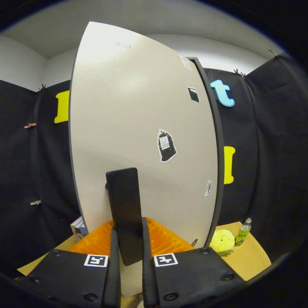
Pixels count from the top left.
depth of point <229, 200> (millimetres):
881
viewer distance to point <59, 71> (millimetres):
829
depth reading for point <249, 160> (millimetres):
868
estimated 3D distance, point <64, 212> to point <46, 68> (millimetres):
1577
